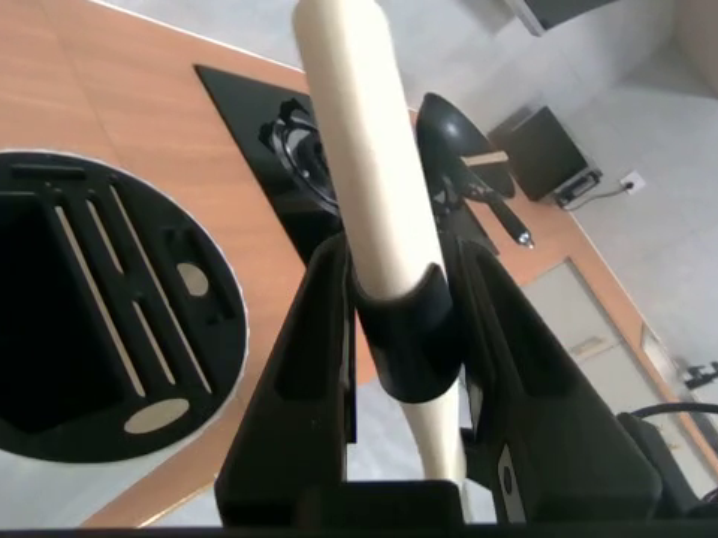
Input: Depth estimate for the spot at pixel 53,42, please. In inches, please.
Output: about 21.5 inches
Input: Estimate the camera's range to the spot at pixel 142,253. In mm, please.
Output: about 222 millimetres
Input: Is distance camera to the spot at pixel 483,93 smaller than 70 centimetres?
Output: no
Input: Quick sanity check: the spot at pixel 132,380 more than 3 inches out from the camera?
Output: yes
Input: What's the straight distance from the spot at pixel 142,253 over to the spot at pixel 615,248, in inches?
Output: about 83.0 inches
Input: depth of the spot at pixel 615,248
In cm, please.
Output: about 198.1 centimetres
